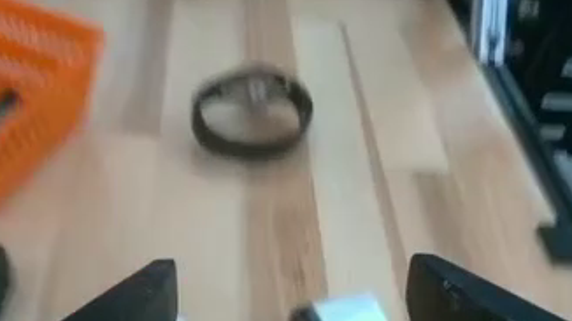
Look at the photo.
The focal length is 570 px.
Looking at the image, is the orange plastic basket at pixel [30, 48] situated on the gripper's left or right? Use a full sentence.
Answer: Relative to the gripper, the orange plastic basket is on the left.
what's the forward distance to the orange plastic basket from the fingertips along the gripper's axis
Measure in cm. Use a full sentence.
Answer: Projected onto the approach axis, the distance from the fingertips to the orange plastic basket comes to 24.0 centimetres.
